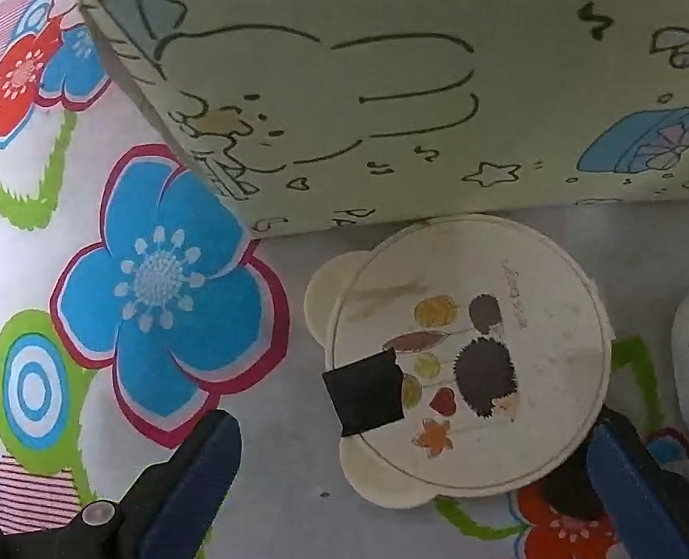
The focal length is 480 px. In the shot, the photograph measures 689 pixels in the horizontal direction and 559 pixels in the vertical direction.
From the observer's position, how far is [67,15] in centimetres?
18.8

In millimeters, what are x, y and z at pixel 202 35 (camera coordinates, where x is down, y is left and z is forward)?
(-32, 20, 55)

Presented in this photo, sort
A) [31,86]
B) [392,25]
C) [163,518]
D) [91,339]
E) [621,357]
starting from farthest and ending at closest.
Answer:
[31,86] > [91,339] > [621,357] > [163,518] > [392,25]

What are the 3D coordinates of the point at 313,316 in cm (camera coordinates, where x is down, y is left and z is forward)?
(1.0, 0.9, 13.3)

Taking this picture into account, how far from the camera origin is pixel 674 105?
0.068 metres

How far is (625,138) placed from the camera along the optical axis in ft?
0.267

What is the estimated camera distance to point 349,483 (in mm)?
124

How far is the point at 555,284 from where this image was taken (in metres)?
0.117

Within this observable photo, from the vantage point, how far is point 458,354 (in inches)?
4.60

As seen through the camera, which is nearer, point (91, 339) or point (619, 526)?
point (619, 526)

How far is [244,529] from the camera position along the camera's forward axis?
125 millimetres

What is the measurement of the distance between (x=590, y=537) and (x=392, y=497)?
0.204 feet

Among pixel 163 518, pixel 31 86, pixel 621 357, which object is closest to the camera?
pixel 163 518

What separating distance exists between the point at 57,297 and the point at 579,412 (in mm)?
171

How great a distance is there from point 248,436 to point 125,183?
0.318 feet

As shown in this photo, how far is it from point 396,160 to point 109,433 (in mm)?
122

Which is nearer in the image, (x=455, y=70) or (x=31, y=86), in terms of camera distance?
(x=455, y=70)

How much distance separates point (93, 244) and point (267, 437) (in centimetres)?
9.0

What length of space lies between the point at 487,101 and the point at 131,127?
140 mm

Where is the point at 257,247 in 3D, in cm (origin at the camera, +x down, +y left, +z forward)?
(-1.0, 2.6, 14.3)

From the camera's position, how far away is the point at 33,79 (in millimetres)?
179

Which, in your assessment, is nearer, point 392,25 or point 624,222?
point 392,25

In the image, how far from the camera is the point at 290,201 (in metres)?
0.111
